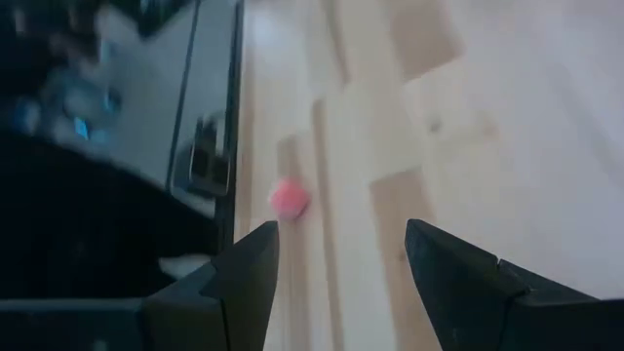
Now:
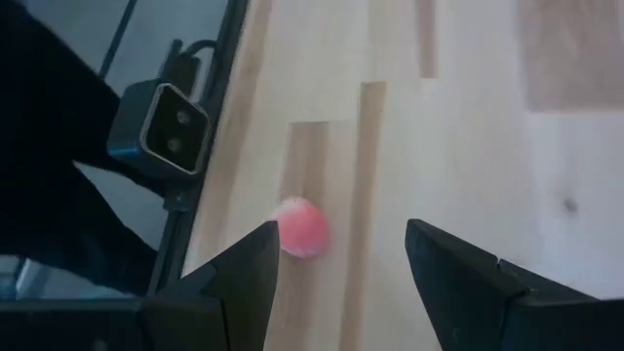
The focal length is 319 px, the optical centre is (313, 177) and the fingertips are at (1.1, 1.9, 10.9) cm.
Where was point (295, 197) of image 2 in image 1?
[282, 179]
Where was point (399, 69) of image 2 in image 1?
[329, 87]
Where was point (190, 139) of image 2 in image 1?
[220, 173]
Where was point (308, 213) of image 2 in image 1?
[291, 184]
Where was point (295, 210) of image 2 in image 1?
[283, 184]
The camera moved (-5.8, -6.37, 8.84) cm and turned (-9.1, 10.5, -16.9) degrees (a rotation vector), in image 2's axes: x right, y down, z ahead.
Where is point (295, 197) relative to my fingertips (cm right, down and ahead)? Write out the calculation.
In image 1: (282, 179)
Lens distortion: small
Without the rotation = (282, 179) rotated by (9.1, -10.5, 16.9) degrees = (230, 109)
Shift in y = 109 - 197 = -88 px
Pixels from centre = 109 - 177 = -68 px
Depth = (focal length * move down - pixels from centre * move ahead) / shift = (319 * (-6.37) - (-68) * 8.84) / (-88) = (-2032.03 - (-601.12)) / (-88) = -1430.91 / (-88) = 16.3 cm
Right of the camera = (x - centre x) * depth / focal length = (295 - 313) * 16.3 / 319 = -0.9 cm
Down from the camera = (y - centre y) * depth / focal length = (197 - 177) * 16.3 / 319 = 1.0 cm
From the fingertips = (right, down, depth) - fingertips = (-0.9, 1.0, 16.3) - (1.1, 1.9, 10.9) = (-2.0, -0.9, 5.4) cm
Would the fingertips close on that exact spot? no
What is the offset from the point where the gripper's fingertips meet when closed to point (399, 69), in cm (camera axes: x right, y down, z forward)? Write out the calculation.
In image 1: (329, 87)
Lens distortion: small
Without the rotation = (329, 87) rotated by (9.1, -10.5, 16.9) degrees = (305, 30)
Shift in x = 305 - 399 = -94 px
Pixels from centre = 305 - 313 = -8 px
Depth = (focal length * move right - pixels from centre * move ahead) / shift = (319 * (-5.8) - (-8) * 8.84) / (-94) = (-1850.2 - (-70.72)) / (-94) = -1779.48 / (-94) = 18.9 cm
Right of the camera = (x - centre x) * depth / focal length = (399 - 313) * 18.9 / 319 = 5.1 cm
Down from the camera = (y - centre y) * depth / focal length = (69 - 177) * 18.9 / 319 = -6.4 cm
From the fingertips = (right, down, depth) - fingertips = (5.1, -6.4, 18.9) - (1.1, 1.9, 10.9) = (4.0, -8.3, 8.0) cm
Would the fingertips close on that exact spot? no
